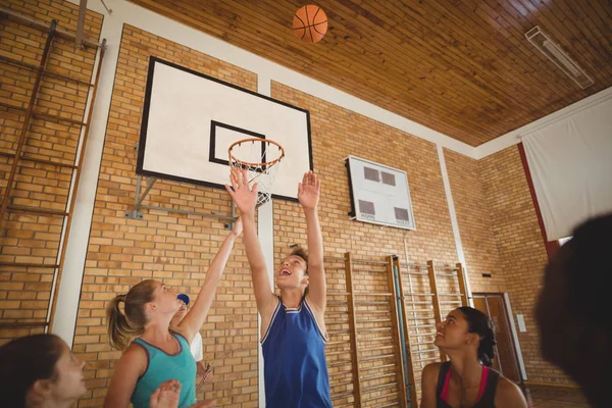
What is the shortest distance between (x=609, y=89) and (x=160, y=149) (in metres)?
8.35

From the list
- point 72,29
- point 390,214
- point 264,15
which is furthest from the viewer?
point 390,214

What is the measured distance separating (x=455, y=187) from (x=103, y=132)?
6.87 m

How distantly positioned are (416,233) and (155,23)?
5.38 m

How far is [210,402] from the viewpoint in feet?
4.25

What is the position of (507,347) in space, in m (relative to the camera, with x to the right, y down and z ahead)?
(4.16, 2.96, 7.12)

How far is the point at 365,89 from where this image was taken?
6426mm

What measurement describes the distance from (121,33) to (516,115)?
25.0 feet

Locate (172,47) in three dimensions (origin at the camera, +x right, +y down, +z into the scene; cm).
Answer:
(-179, -211, 464)

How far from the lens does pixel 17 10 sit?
3.74 m

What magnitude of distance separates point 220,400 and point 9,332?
2044 millimetres

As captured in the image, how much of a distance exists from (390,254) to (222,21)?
4.45 m

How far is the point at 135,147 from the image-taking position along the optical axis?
3945mm

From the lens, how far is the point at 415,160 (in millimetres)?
7164

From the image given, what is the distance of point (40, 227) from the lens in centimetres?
328

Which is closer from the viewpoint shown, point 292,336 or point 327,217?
point 292,336

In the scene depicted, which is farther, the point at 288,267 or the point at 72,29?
the point at 72,29

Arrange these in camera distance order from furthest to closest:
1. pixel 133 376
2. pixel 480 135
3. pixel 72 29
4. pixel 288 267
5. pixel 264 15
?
pixel 480 135, pixel 264 15, pixel 72 29, pixel 288 267, pixel 133 376

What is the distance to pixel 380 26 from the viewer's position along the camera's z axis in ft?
16.7

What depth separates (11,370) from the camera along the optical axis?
35.1 inches

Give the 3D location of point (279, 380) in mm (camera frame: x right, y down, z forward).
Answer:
(-113, 768, 1499)

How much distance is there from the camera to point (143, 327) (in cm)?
177

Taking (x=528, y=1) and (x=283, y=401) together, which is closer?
(x=283, y=401)
